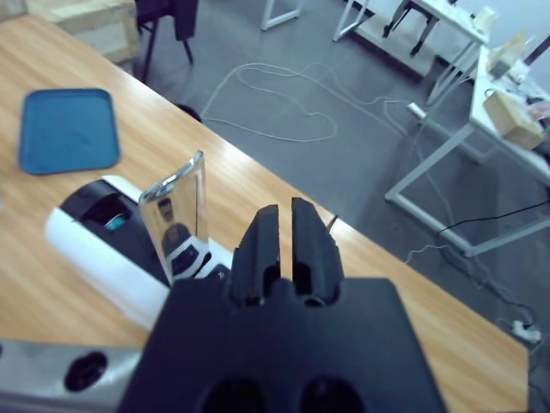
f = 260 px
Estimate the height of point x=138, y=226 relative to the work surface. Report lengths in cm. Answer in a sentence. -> It's 21.5 centimeters up.
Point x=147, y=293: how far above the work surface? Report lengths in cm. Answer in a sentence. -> It's 20.1 centimeters up.
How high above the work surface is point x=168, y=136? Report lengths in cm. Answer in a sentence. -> Its height is 0.0 centimeters.
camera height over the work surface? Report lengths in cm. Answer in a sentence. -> The camera is at 47.5 centimeters.
